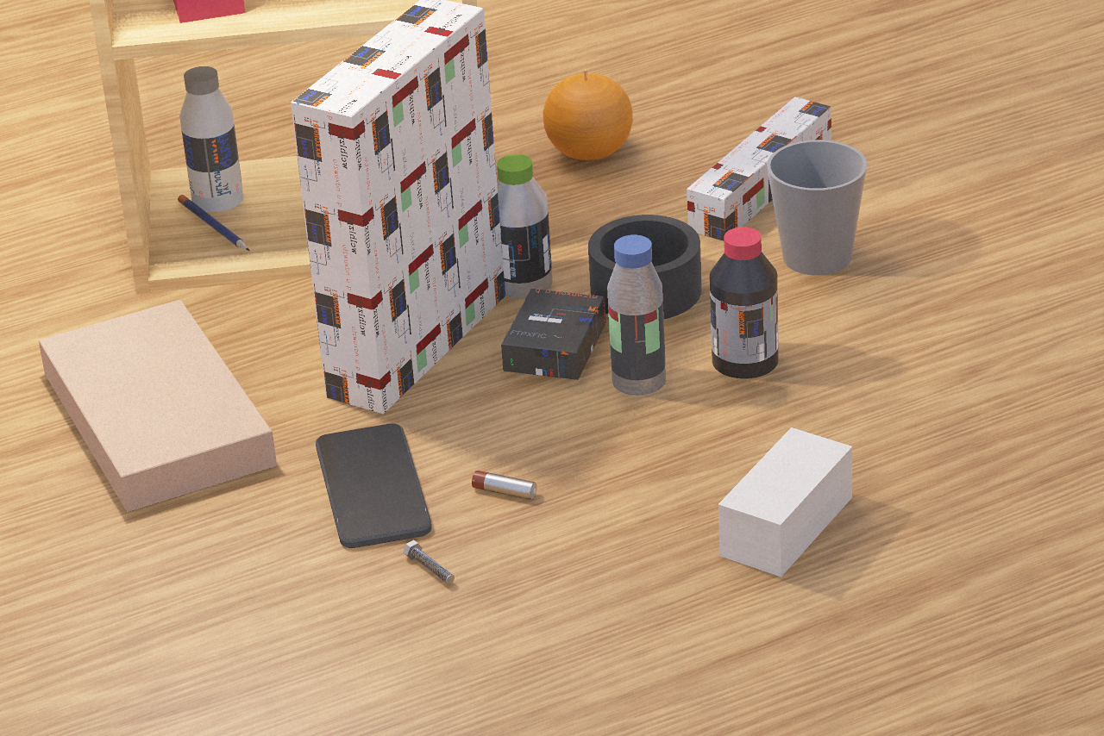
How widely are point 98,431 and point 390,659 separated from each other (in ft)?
1.161

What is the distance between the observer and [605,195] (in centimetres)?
263.8

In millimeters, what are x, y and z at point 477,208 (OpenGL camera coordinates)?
(-62, 133, -2422)

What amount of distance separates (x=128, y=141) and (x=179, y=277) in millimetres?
132

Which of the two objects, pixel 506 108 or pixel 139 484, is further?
pixel 506 108

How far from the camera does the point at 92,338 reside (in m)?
2.421

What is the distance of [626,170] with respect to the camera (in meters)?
2.673

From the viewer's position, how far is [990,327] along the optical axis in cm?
242.5

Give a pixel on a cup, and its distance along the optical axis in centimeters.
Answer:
(817,203), 245.3 centimeters

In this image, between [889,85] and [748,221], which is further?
[889,85]

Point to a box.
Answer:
[554,333]

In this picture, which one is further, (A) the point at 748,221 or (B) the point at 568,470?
(A) the point at 748,221

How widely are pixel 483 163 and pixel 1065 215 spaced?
53.5 cm

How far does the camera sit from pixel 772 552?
7.068ft

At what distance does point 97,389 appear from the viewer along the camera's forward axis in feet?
7.731

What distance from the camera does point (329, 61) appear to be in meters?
2.883

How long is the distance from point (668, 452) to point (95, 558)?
17.98 inches

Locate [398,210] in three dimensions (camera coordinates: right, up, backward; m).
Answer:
(-0.122, 0.125, -2.309)

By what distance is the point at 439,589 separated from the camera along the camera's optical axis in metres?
2.172
